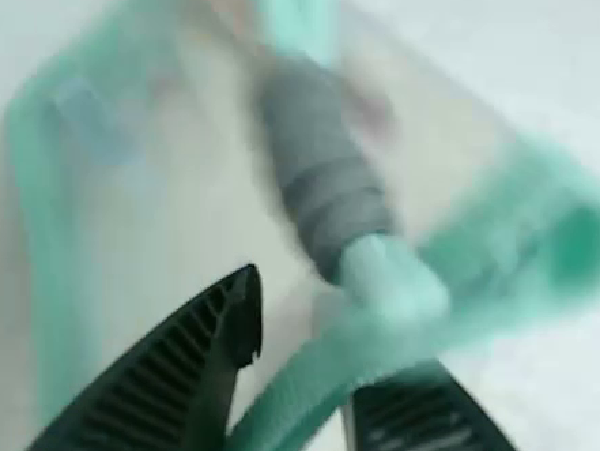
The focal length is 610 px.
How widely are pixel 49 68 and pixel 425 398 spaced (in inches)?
9.75

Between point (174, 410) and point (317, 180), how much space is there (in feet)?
0.16

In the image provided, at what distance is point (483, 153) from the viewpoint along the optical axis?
29.2cm

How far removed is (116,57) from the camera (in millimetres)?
278

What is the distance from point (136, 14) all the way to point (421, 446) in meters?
0.26

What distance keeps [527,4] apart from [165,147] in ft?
0.67

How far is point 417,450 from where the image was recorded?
8.6 centimetres

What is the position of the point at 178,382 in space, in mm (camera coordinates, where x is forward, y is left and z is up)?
(101, 20, -25)

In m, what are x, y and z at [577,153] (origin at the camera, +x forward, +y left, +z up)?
(0.295, -0.135, 0.035)

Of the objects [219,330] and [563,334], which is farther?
[563,334]

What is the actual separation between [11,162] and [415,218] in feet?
0.58

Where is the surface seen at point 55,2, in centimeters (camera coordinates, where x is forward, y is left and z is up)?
(29.3, 11.7, 10.6)

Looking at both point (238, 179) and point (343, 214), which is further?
point (238, 179)

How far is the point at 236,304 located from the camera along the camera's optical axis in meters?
0.12

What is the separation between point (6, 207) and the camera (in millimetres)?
256

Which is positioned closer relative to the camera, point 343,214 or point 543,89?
point 343,214

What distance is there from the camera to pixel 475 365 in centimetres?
25.8

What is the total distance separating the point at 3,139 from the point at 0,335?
0.09m

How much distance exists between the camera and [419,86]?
0.991 ft

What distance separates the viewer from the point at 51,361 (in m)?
0.24

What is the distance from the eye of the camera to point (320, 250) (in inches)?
4.50
